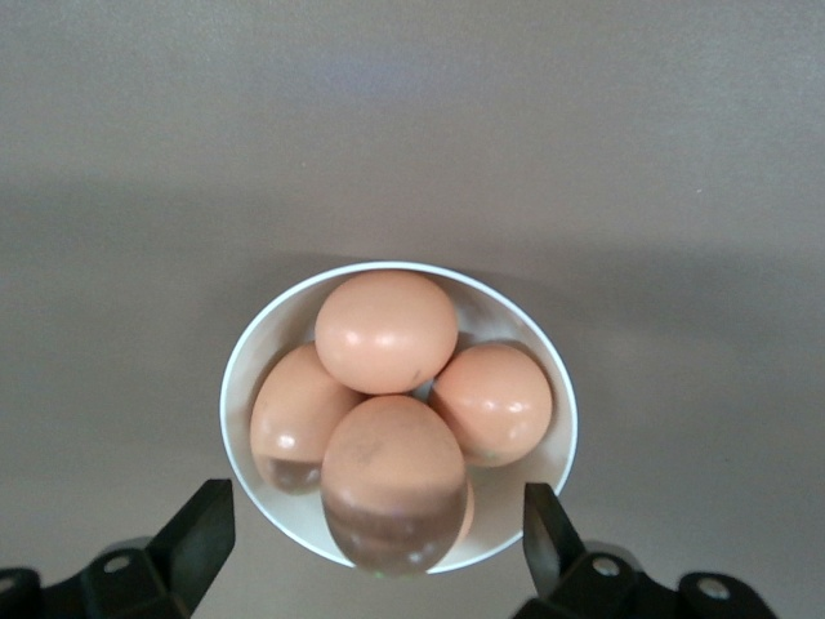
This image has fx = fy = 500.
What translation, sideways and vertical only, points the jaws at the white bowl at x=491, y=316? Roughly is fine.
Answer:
Needs 0.04 m to the right and 0.06 m up to point at the white bowl at x=491, y=316.
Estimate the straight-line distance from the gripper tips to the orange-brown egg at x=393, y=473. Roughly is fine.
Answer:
0.03 m from the fingertips.
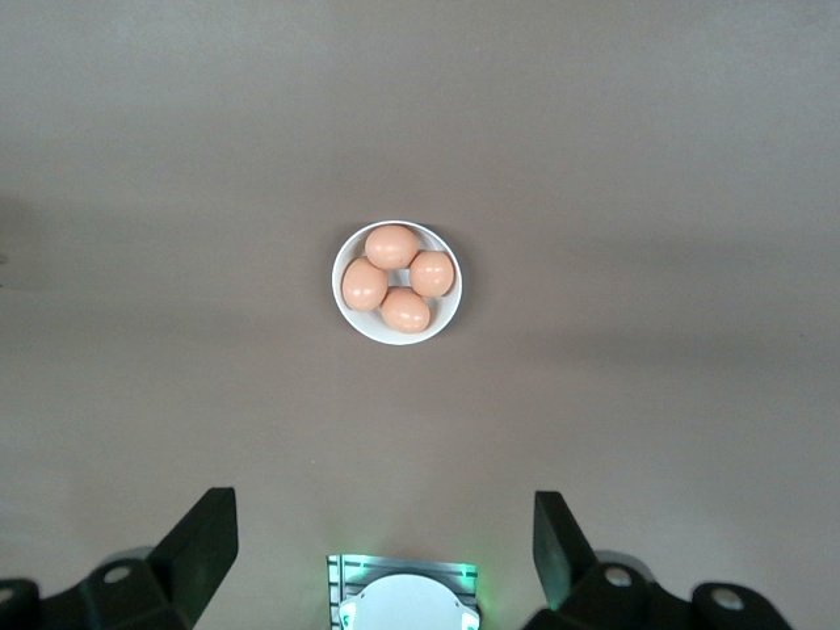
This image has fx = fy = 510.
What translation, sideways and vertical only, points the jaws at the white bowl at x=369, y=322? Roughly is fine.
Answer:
Needs 0.04 m to the left and 0.02 m up to point at the white bowl at x=369, y=322.
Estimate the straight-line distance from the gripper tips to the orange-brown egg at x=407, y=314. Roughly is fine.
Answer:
0.31 m from the fingertips.
